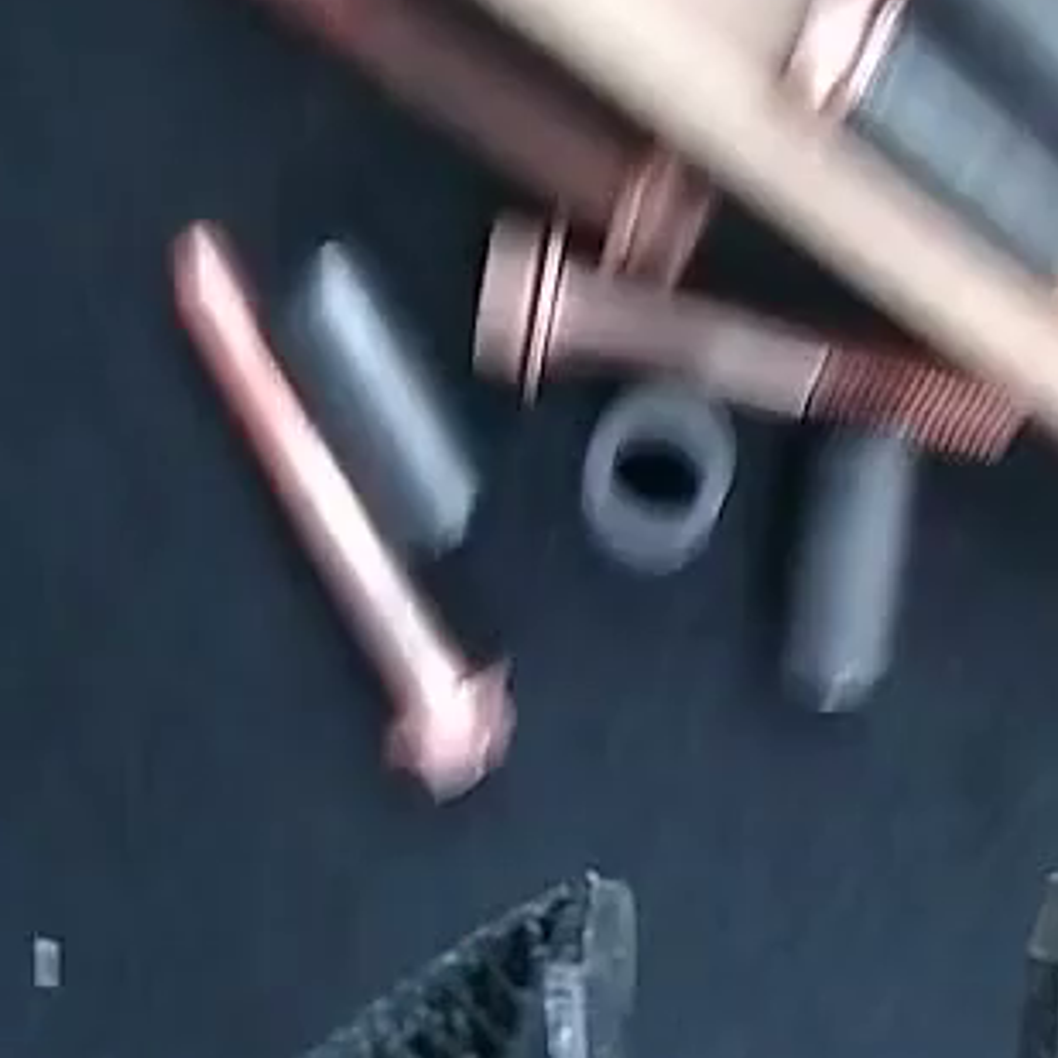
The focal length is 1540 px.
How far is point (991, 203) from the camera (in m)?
0.20
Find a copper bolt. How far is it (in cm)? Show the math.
Location: (446, 737)
Opposite edges: (217, 229), (478, 780)
Span in the image = √((478 − 217)² + (780 − 229)²) = 610 px
True span ≈ 8.4 cm
Distance = focal length × true span ÷ span in the image = 1540 × 8.4 ÷ 610 = 21.2 cm
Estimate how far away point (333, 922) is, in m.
0.24
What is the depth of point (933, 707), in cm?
23.2
